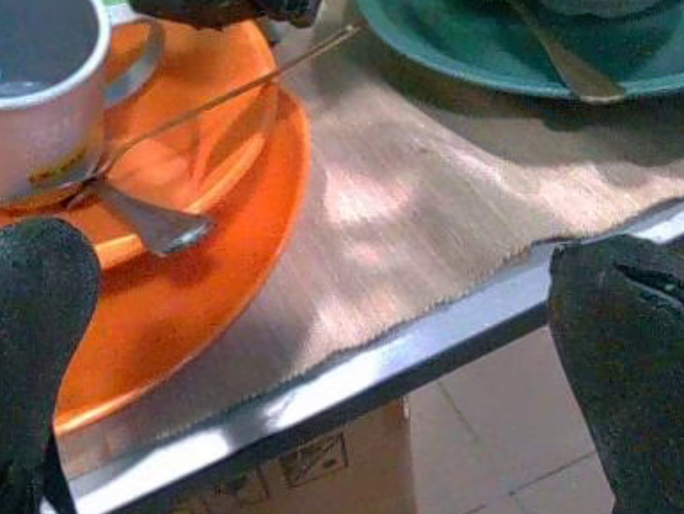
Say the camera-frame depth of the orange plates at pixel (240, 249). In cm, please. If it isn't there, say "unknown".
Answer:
around 28.9 cm
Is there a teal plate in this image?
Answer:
yep
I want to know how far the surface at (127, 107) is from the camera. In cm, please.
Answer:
around 33.8 cm
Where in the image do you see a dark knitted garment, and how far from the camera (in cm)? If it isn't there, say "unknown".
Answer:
unknown
